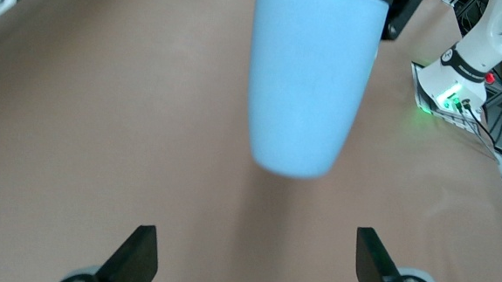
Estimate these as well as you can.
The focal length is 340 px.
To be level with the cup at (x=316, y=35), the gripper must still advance 0.03 m.
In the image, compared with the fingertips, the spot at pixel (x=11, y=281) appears lower.
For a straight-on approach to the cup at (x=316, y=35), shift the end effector 0.03 m to the right and 0.10 m up.
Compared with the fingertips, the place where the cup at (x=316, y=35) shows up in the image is higher.
